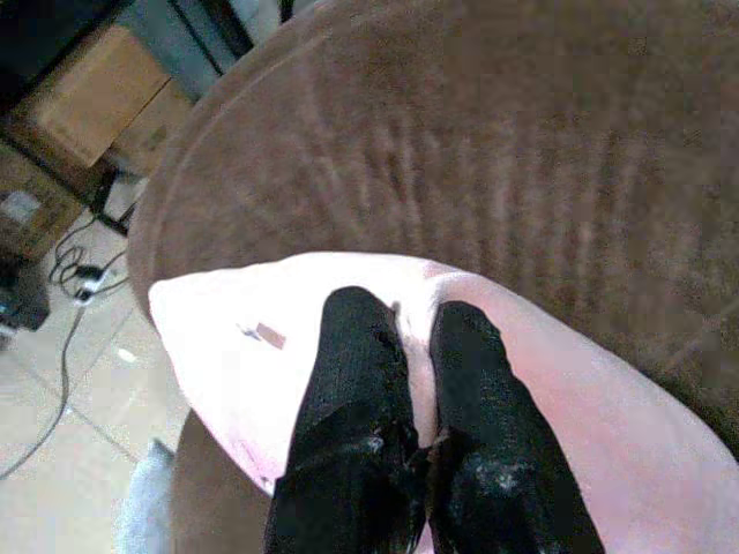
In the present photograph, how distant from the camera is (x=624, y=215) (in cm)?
35.1

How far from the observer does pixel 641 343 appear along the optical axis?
15.59 inches

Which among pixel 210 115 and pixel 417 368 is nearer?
pixel 417 368

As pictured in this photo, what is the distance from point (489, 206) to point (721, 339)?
0.20 metres

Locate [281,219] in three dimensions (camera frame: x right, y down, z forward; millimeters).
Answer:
(-101, -61, 533)

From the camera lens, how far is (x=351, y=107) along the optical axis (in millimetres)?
461

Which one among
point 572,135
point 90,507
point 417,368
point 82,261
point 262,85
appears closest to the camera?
point 417,368

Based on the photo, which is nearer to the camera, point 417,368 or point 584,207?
point 417,368

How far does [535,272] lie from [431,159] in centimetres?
14.4

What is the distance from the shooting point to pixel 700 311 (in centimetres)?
33.6

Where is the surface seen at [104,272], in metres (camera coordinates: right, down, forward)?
(-0.870, -0.001, 1.530)

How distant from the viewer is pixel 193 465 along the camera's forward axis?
0.61m

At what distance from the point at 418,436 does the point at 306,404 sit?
1.7 cm

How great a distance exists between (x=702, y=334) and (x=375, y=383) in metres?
0.37

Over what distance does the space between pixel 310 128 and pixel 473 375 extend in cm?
45.7

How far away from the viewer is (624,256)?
1.202 ft

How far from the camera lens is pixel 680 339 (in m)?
0.36

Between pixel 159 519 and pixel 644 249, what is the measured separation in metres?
0.66

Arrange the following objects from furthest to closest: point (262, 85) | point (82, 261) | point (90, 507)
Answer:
point (82, 261), point (90, 507), point (262, 85)

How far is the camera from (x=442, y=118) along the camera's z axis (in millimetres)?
418

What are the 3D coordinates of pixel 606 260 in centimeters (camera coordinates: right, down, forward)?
(19.3, -1.1, 37.9)

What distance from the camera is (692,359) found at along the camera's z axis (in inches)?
14.13

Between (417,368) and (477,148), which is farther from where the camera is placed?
(477,148)
